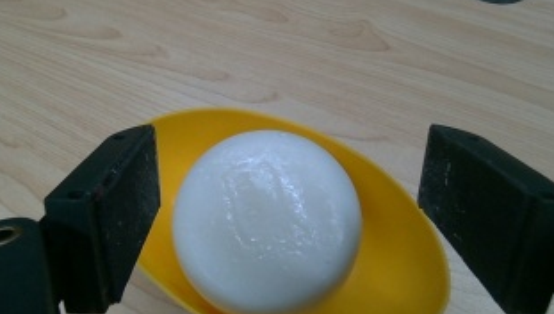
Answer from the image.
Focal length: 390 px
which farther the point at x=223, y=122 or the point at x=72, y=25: The point at x=72, y=25
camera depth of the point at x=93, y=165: 7.7 cm
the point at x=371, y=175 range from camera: 14.6 cm
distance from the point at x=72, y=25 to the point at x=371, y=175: 22.8 cm
